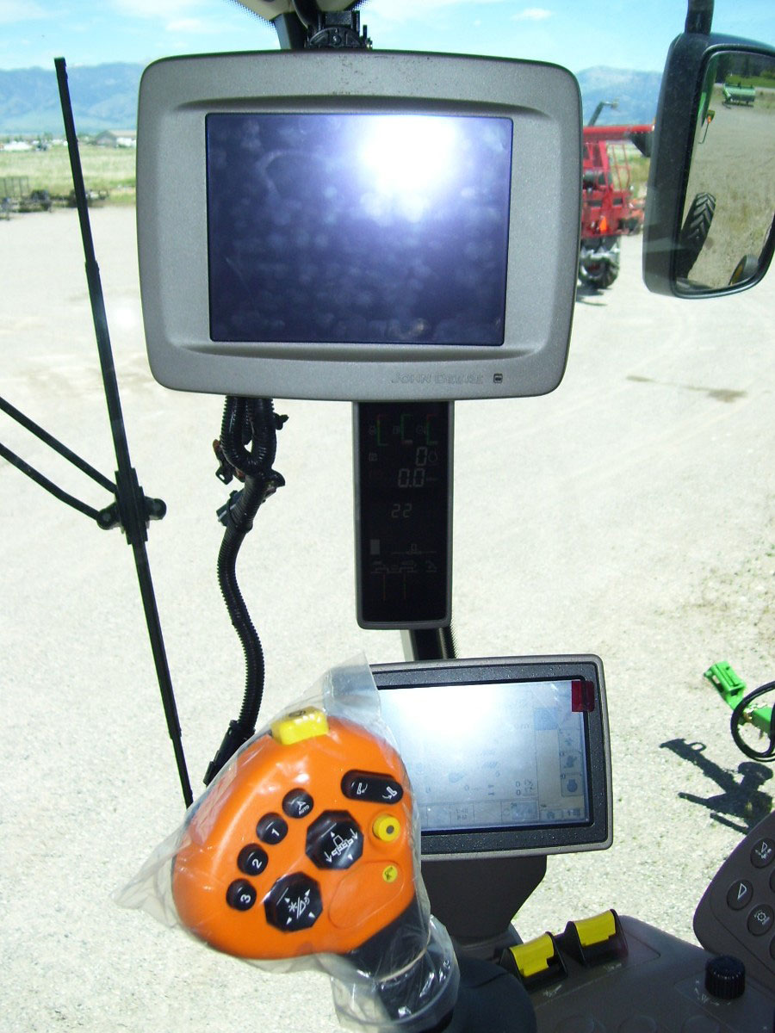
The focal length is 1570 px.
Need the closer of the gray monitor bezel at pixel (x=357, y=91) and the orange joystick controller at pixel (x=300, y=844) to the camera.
The orange joystick controller is in front.
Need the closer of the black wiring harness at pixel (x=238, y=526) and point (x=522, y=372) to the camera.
Point (x=522, y=372) is in front.
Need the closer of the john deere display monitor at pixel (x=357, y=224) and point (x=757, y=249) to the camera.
The john deere display monitor at pixel (x=357, y=224) is in front.
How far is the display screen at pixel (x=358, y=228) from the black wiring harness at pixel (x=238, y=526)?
39.4 cm
